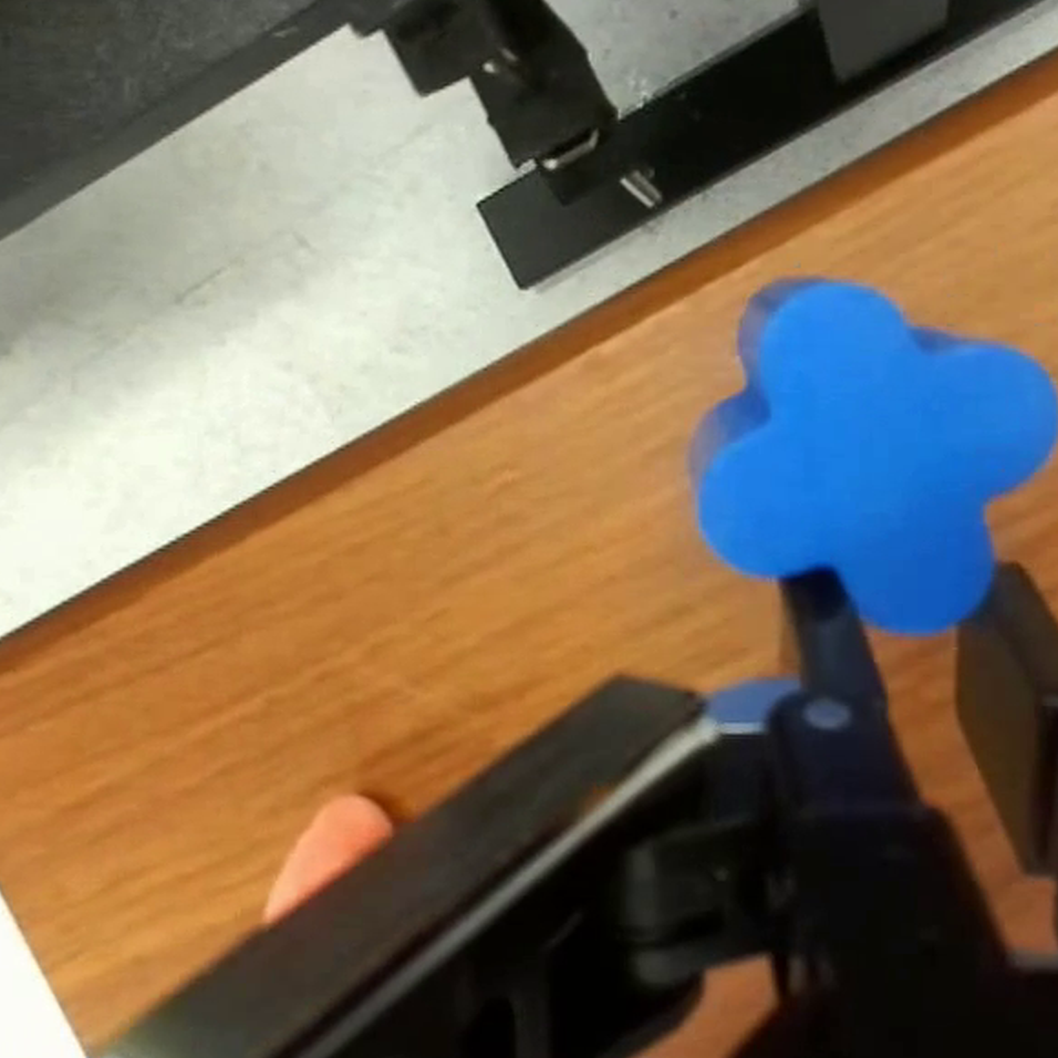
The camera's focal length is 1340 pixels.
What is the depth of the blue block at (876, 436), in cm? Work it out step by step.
Physical span: about 3.0 cm
Opposite edges: (823, 567), (920, 329)
Apparent span = sqrt((920 - 823)^2 + (567 - 329)^2) = 257 px
Distance from the camera = focal length * physical span / apparent span = 1340 * 3.0 / 257 = 15.6 cm
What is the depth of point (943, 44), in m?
0.86
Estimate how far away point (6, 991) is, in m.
1.14
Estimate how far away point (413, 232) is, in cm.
100.1
